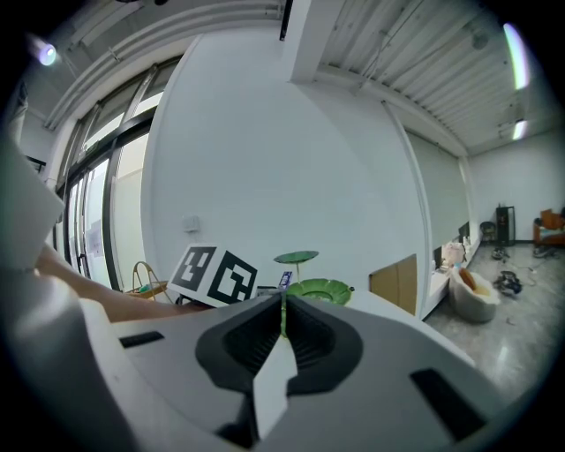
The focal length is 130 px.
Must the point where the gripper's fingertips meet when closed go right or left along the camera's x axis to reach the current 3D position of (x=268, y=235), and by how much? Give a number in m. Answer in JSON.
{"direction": "left", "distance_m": 0.076}

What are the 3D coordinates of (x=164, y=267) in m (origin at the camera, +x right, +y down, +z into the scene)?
(-0.723, 0.237, 0.631)

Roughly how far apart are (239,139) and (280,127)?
0.922ft

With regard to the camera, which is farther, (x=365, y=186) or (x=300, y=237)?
(x=365, y=186)

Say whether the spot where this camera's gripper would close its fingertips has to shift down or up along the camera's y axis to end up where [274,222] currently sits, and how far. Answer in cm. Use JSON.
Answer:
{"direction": "up", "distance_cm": 8.7}

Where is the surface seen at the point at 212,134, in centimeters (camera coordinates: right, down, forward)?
(-46.4, -60.9, 70.0)

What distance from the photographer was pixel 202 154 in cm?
68.9

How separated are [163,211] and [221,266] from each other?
85.6 cm

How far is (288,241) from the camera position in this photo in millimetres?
747

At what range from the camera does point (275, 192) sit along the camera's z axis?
0.746m

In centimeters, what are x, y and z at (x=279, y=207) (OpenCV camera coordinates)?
(-2.4, -11.4, 74.6)

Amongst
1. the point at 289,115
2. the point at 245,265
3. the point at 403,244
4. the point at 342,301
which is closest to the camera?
the point at 245,265

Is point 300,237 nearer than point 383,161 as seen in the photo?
Yes

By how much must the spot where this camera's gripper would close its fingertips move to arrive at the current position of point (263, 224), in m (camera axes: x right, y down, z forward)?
(-0.105, -0.072, 0.624)

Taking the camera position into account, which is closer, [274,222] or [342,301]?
[342,301]

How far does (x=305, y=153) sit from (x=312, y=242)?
0.568 meters

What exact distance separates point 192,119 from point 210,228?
0.813m

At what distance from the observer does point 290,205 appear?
756 mm

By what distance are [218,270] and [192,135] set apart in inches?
40.18

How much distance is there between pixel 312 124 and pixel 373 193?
2.214ft

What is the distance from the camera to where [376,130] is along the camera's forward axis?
914 mm

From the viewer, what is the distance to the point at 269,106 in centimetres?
76.0

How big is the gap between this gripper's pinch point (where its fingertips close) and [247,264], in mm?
61

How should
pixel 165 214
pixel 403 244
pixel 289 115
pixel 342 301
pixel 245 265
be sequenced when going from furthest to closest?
pixel 403 244 > pixel 289 115 > pixel 165 214 > pixel 342 301 > pixel 245 265

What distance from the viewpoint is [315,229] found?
2.534 feet

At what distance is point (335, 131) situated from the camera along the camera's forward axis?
0.830 metres

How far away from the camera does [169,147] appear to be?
0.655 metres
